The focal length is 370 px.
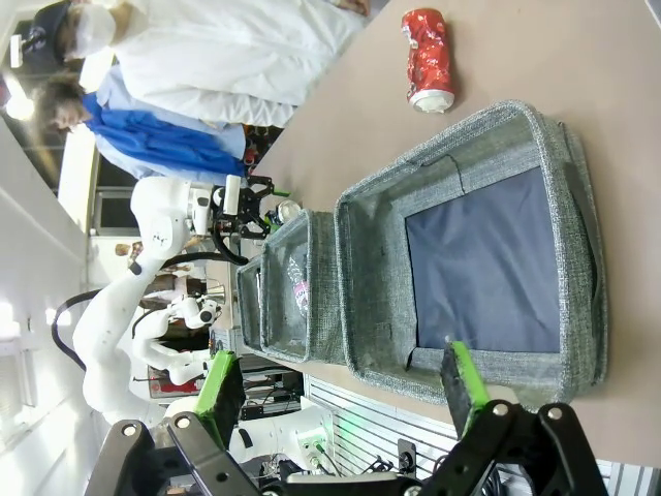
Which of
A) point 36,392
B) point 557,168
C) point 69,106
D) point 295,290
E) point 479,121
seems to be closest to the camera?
point 557,168

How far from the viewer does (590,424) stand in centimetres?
23.5

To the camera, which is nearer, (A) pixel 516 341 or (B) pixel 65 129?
(A) pixel 516 341

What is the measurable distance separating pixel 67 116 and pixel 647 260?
4.900ft

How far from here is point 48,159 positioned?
3.677 meters

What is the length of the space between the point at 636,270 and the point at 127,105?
1384mm

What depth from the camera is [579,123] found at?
24.7cm

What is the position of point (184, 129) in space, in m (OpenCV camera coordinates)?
(-0.524, -0.449, 1.210)

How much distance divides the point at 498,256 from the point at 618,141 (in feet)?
0.513

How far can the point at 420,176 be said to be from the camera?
0.379 m

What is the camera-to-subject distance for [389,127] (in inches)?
19.77

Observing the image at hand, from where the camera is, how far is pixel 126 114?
1.098m

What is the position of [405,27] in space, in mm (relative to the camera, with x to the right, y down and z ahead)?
(89, -274, 384)

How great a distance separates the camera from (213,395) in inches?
4.33

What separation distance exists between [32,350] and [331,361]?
137.64 inches

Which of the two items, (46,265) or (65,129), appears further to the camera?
(46,265)

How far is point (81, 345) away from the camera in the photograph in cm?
63.8

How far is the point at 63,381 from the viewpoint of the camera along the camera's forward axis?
321.1cm

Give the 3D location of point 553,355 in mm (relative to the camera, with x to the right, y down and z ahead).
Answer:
(187, 84, 268)

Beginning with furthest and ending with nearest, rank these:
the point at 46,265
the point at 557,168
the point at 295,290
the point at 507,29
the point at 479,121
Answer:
the point at 46,265 → the point at 295,290 → the point at 507,29 → the point at 479,121 → the point at 557,168

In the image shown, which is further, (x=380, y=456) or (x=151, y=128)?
(x=151, y=128)

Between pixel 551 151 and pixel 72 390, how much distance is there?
4.862 m

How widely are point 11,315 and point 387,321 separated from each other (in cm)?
326.8
